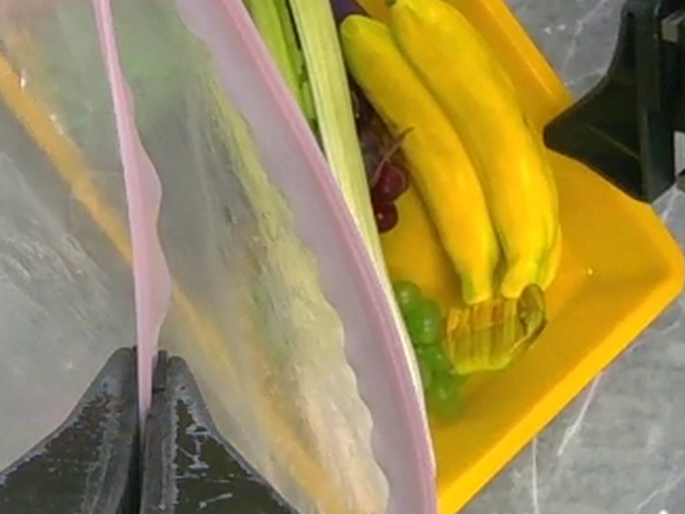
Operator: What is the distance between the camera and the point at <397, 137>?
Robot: 499 mm
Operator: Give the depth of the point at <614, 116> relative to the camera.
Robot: 463 mm
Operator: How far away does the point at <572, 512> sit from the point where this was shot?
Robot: 561 mm
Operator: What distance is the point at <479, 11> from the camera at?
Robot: 505 mm
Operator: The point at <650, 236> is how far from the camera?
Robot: 526 mm
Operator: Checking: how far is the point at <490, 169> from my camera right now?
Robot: 494 mm
